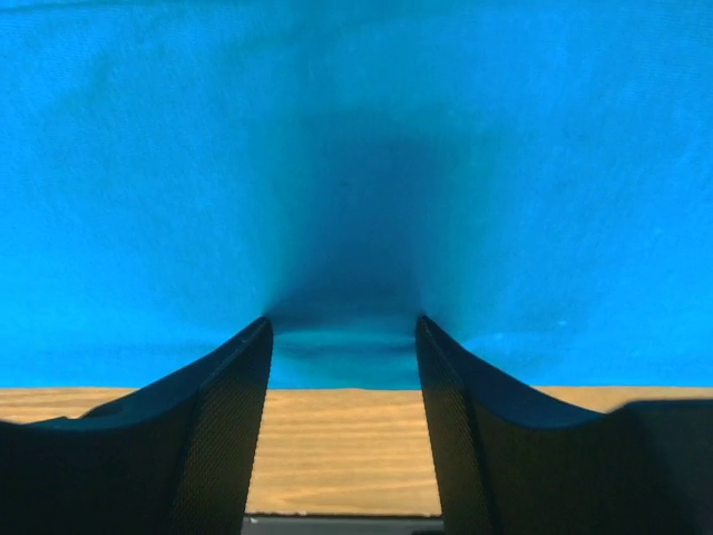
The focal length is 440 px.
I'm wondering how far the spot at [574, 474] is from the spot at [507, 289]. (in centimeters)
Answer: 9.6 cm
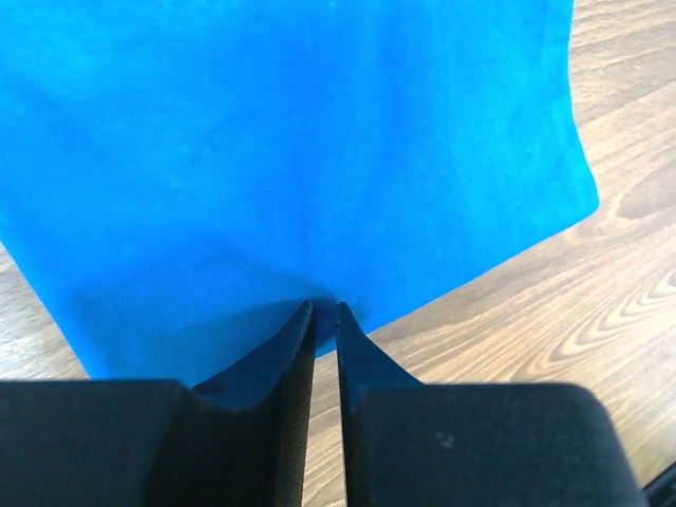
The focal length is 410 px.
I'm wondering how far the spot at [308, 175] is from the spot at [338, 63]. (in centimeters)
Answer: 3.8 cm
